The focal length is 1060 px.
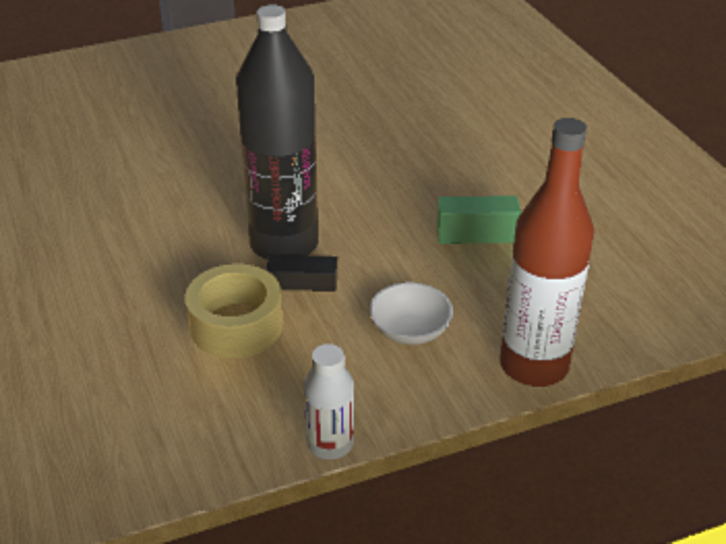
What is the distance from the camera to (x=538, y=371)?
1.129 meters

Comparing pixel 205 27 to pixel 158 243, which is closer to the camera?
pixel 158 243

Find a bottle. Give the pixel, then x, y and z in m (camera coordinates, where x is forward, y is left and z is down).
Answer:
(549, 267), at (1.040, -0.180, -0.004)

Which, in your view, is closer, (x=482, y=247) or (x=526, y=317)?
(x=526, y=317)

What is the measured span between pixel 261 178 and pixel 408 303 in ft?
0.732

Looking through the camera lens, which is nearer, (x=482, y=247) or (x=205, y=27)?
(x=482, y=247)

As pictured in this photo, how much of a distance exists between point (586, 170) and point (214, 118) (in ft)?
1.772

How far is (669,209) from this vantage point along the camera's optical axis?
1390 mm

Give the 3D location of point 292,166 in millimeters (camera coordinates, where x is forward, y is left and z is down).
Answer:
(1220, 81, -121)

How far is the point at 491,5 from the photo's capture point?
1847 mm

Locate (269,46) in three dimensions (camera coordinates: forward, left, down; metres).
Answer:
(1.146, 0.101, -0.243)

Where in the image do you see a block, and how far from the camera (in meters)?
(476,220), 1.310 meters

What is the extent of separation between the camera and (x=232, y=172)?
1.455 meters

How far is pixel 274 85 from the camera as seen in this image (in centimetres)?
115.5

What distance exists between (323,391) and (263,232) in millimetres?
329

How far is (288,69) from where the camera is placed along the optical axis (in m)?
1.156

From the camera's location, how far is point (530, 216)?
103.3 cm

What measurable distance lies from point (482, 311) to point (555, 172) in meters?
0.277

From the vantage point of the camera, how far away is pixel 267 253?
1.301 meters
